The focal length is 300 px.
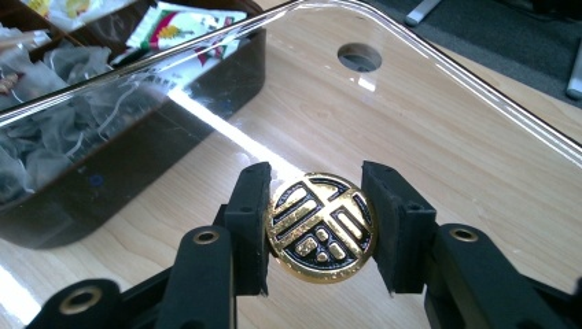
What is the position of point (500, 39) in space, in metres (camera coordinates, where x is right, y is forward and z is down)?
(1.057, 1.482, -0.635)

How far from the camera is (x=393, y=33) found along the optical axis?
0.361m

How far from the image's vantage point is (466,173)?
26.1 centimetres

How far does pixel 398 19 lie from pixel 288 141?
61.36 inches

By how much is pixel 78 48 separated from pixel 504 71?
1.646 meters

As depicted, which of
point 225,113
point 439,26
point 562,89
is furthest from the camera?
point 439,26

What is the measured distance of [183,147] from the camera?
0.783 ft

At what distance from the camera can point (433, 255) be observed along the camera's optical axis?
7.2cm

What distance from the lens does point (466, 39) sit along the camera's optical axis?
4.797 ft

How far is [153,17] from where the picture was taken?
251 millimetres

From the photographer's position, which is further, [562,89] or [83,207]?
[562,89]

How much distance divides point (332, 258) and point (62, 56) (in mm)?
251

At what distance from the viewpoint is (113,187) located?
199 millimetres

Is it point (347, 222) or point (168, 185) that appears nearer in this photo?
point (347, 222)

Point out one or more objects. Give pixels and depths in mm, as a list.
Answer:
- box wall (137, 158): 204 mm
- lid (424, 124): 287 mm

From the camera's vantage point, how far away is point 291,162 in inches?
9.95

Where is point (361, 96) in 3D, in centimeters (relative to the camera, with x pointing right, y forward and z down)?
(7.3, 30.0, -6.9)

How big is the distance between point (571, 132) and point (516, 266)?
17.5 centimetres
